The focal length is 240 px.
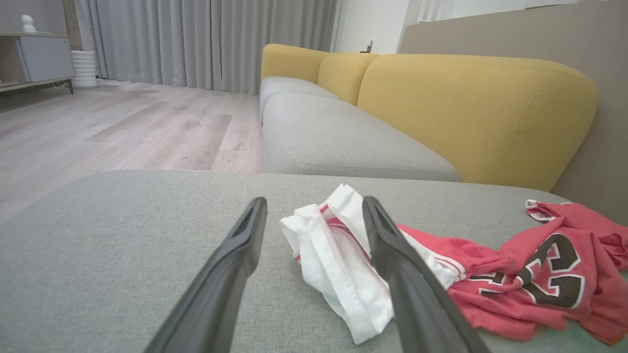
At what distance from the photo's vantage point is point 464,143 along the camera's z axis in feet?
2.532

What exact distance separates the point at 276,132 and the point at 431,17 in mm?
1592

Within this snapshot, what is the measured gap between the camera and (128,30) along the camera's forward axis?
2.754 meters

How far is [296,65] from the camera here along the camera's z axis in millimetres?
2586

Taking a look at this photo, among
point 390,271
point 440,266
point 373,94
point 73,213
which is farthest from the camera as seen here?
point 373,94

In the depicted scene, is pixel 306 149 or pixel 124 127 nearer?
pixel 306 149

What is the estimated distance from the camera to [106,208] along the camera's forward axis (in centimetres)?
28.5

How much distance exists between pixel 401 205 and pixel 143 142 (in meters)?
1.543

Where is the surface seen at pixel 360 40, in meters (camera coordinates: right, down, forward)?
(0.463, -1.474, 2.361)

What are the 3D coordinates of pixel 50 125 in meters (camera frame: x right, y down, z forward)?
(-1.636, -0.389, 1.405)

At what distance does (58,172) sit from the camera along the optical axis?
979 mm

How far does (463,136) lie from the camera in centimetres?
77.7

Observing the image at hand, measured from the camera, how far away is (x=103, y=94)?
222.9cm

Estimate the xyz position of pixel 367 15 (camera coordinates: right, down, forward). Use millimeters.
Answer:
(508, -1643, 2240)

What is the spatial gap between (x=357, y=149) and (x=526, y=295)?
51.6cm

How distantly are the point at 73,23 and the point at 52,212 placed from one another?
10.384ft

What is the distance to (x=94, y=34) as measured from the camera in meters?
2.675

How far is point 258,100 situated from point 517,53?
8.529 ft

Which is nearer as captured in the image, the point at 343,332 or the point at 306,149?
the point at 343,332

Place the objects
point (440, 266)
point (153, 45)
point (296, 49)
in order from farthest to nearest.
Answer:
point (153, 45), point (296, 49), point (440, 266)

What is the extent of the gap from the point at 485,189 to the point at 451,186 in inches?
3.64

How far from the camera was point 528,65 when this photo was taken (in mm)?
633

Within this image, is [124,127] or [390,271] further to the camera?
[124,127]
